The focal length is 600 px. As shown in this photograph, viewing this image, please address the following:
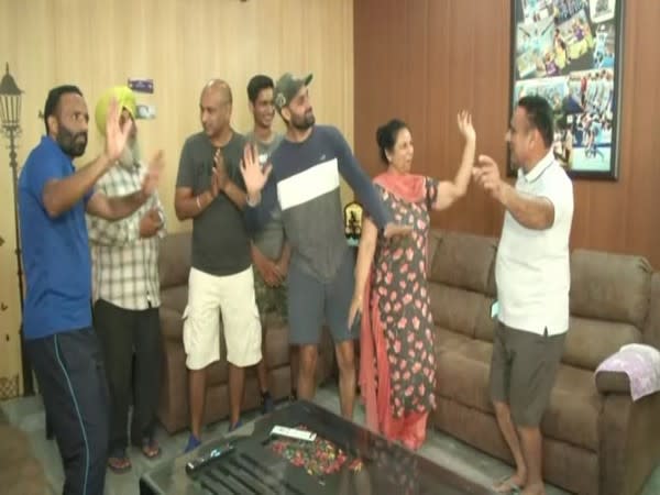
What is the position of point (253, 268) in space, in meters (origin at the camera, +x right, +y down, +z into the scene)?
(-0.40, 0.11, 3.12)

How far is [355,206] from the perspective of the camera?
414 cm

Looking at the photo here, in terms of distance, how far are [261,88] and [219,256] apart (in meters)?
1.09

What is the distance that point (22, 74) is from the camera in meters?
3.28

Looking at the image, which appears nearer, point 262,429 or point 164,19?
point 262,429

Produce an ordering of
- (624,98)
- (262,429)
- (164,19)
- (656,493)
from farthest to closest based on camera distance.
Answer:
(164,19) > (624,98) > (656,493) > (262,429)

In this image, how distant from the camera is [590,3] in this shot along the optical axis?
9.84ft

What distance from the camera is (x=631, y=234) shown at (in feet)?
9.78

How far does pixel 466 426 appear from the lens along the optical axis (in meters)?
2.84

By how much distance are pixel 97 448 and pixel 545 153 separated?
1908mm

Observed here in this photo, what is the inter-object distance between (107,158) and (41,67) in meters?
1.88

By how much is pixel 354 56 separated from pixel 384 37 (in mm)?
381

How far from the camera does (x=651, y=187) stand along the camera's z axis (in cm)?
287

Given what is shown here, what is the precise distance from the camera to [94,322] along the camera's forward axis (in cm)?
262

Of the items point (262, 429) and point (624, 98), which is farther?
point (624, 98)

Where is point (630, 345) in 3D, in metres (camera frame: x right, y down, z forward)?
(1.28, 0.42, 2.55)

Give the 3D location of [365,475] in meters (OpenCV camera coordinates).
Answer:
(0.11, 0.68, 1.79)

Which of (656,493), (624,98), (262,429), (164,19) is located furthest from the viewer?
(164,19)

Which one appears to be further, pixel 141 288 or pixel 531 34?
pixel 531 34

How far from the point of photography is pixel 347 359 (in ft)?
8.59

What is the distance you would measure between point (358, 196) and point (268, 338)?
1.11 metres

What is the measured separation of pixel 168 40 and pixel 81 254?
7.03 feet

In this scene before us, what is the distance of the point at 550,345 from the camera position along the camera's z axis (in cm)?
226
